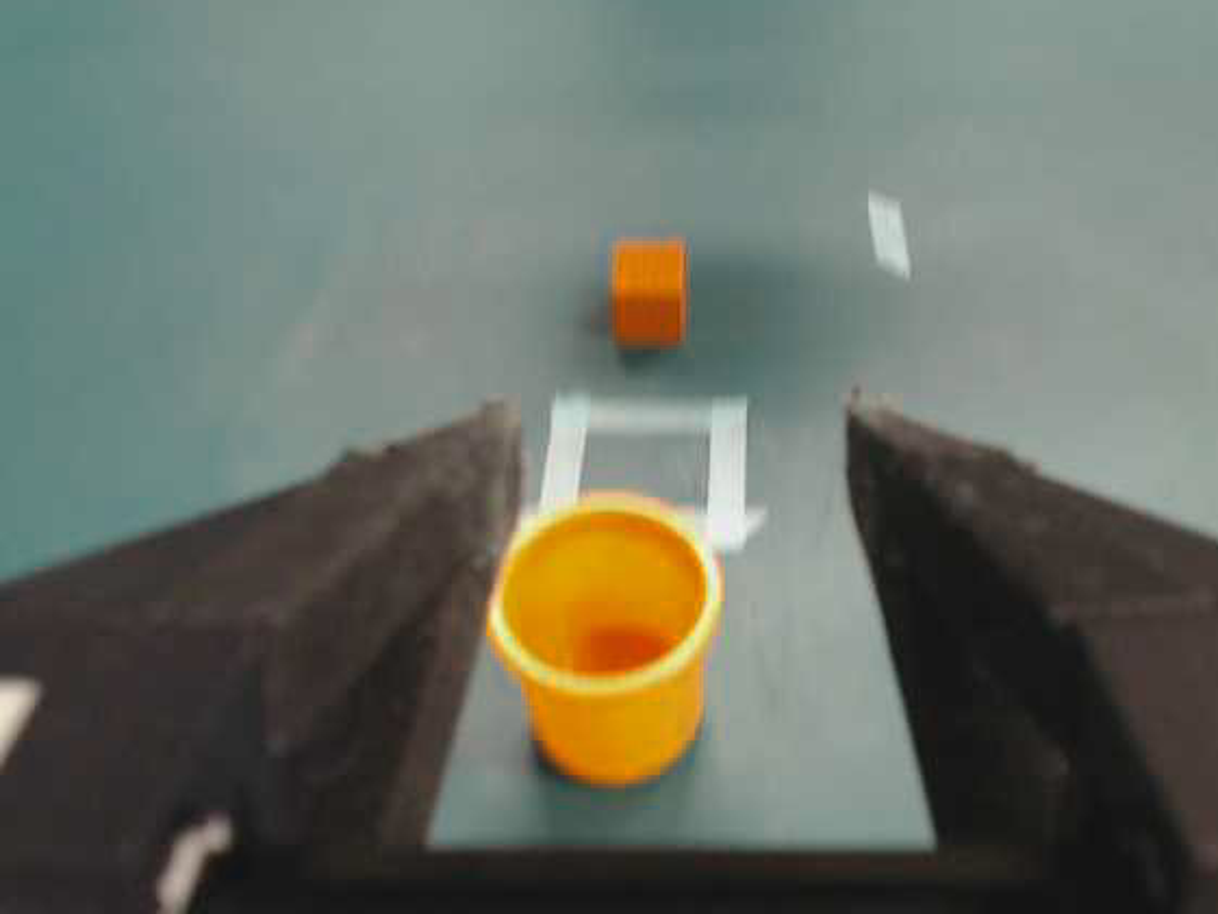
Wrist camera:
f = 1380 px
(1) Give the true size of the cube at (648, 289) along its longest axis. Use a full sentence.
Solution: The span of the cube at (648, 289) along its longest direction is 4.1cm.
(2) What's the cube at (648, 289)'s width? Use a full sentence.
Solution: A grasp on the cube at (648, 289) requires a jaw opening of about 2.7cm.
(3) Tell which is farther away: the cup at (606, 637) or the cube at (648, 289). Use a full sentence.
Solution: In terms of distance to the camera, between the cup at (606, 637) and the cube at (648, 289) the larger belongs to the cube.
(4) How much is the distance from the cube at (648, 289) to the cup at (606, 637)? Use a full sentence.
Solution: The distance separating the cube at (648, 289) and the cup at (606, 637) is roughly 14.5cm.
